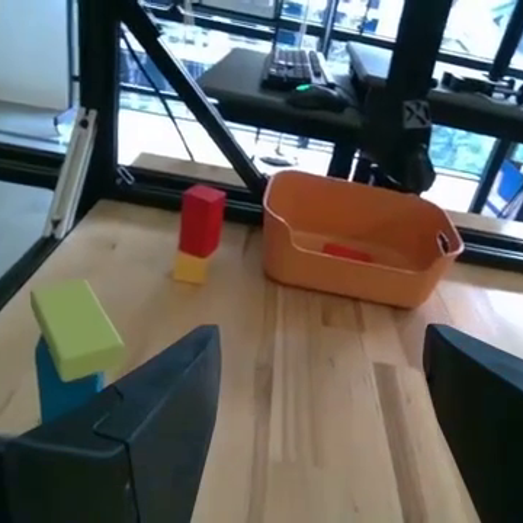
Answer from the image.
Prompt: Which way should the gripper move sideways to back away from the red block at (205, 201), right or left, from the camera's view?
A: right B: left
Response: A

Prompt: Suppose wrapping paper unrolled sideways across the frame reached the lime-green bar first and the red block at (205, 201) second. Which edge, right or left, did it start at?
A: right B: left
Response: B

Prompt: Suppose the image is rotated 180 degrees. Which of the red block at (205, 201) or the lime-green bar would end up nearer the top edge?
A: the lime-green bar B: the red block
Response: A

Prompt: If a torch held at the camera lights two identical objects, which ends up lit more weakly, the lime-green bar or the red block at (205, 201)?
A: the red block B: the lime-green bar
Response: A

